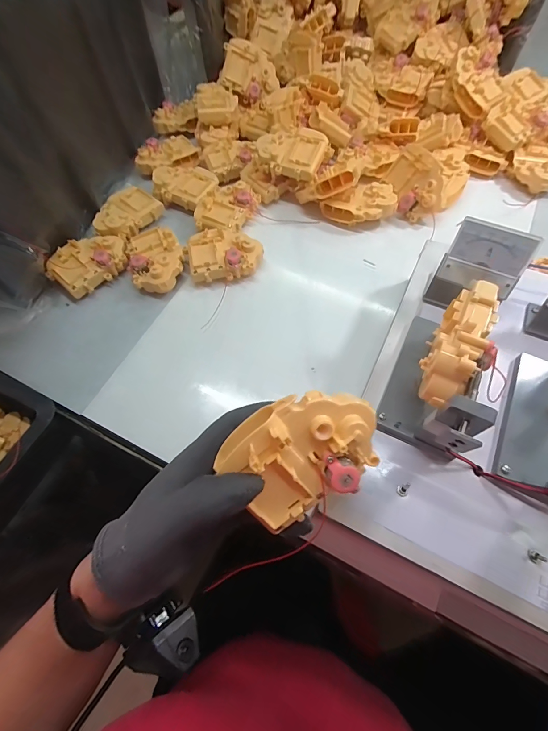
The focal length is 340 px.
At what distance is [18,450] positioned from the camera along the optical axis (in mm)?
336

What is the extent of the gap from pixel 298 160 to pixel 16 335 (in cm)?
42.8

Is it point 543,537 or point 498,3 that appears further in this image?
point 498,3

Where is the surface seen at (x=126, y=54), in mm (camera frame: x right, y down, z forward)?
(-218, -462, 505)

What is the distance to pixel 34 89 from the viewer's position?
0.370m

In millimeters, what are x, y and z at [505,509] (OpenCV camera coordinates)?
(178, 111, 261)

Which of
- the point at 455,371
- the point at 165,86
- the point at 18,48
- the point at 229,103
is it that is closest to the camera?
the point at 455,371

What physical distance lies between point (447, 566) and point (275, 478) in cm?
15.1

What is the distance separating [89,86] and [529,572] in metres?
0.688

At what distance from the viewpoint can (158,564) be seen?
0.627 ft

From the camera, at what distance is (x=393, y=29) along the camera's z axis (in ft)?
1.877

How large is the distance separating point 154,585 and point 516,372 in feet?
1.092

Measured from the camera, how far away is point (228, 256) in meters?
0.432

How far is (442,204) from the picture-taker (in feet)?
1.541

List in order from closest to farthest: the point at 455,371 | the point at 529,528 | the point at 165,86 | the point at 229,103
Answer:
1. the point at 455,371
2. the point at 529,528
3. the point at 229,103
4. the point at 165,86

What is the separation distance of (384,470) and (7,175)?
18.77 inches

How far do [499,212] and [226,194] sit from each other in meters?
0.388

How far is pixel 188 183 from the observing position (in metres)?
0.509

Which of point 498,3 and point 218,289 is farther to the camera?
point 498,3

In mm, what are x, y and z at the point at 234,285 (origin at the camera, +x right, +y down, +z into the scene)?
(-52, -104, 446)

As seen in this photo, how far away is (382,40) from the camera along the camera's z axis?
1.921 feet

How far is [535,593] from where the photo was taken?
23.7cm
